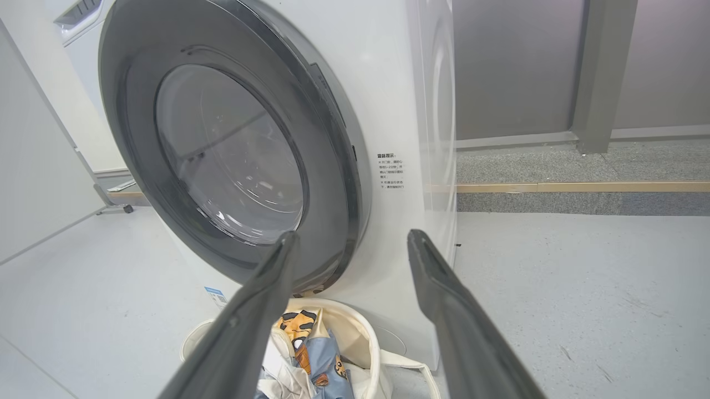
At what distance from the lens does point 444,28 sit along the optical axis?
0.441m

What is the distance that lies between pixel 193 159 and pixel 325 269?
1.101 ft

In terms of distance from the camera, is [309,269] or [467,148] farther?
[467,148]

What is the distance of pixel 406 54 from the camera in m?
0.273

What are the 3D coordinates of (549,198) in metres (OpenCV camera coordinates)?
(0.669, -0.002, 0.910)

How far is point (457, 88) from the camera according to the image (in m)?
1.114

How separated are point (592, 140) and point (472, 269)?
687mm

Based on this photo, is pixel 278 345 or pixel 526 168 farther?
pixel 526 168

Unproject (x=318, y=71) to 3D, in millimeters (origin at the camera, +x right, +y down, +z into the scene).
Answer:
(-35, -135, 289)

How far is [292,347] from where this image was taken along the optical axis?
0.430 m

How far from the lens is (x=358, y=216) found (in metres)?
0.342

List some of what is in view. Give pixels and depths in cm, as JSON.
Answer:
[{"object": "yellow floor strip", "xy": [583, 188], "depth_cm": 85.3}, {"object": "door", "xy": [128, 128], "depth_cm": 46.5}]

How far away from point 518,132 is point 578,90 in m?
0.242

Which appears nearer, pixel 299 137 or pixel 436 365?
pixel 299 137

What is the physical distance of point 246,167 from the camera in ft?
1.633

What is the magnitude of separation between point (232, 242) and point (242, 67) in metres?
0.345

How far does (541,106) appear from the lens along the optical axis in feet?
3.464

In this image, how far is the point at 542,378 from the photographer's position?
1.629 feet
